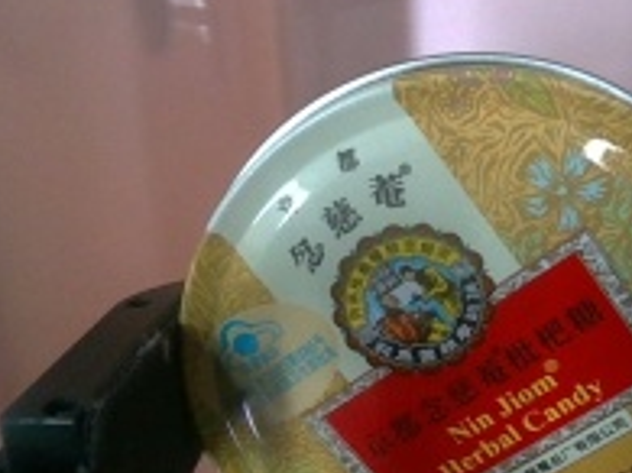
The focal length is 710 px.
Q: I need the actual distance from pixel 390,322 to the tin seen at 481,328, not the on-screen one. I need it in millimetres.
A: The distance is about 10 millimetres.
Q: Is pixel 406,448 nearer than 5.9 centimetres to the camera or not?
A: no
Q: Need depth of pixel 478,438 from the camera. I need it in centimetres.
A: It's roughly 7.9 centimetres from the lens.
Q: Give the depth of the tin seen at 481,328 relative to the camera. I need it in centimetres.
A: Maybe 7.7 centimetres.
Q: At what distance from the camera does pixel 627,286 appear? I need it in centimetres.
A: It's roughly 7.4 centimetres from the lens.
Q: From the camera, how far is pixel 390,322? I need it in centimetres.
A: Close to 7.9 centimetres.
